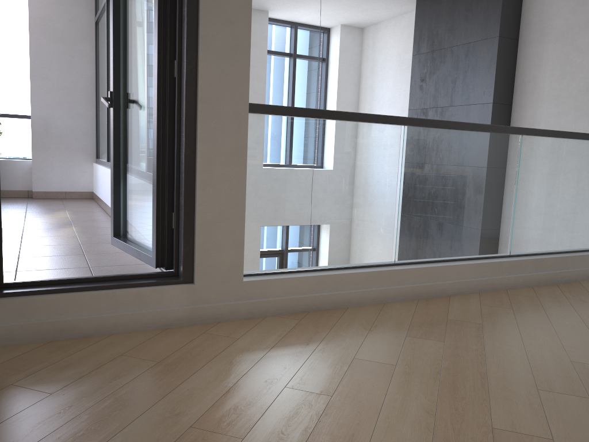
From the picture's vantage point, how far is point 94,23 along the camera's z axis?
6.81m

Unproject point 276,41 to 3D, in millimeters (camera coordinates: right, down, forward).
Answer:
(-301, -2987, 8476)

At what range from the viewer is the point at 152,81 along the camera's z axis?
2.65 meters

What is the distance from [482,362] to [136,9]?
251 centimetres

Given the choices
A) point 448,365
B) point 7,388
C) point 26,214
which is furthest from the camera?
point 26,214

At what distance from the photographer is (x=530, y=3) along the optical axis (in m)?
5.73

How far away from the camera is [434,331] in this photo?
8.42 ft

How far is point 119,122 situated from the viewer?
3070mm

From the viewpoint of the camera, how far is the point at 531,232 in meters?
3.67

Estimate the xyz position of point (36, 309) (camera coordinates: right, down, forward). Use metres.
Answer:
(-1.11, 0.38, 2.19)

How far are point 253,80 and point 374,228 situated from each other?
546cm

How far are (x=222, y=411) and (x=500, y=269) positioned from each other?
7.90 feet

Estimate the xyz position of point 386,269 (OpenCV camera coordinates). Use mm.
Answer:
(550, 286, 3039)

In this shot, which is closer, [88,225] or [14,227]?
[14,227]

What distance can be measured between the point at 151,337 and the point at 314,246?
1.02m

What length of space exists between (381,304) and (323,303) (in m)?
0.39

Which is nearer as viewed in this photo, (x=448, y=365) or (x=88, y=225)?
(x=448, y=365)

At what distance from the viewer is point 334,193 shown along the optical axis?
2.89 metres

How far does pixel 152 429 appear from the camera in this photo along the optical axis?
5.15 feet

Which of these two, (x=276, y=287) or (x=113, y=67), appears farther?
(x=113, y=67)

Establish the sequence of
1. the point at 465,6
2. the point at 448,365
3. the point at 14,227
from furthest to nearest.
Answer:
1. the point at 465,6
2. the point at 14,227
3. the point at 448,365

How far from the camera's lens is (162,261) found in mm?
2619

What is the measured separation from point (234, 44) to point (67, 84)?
523cm
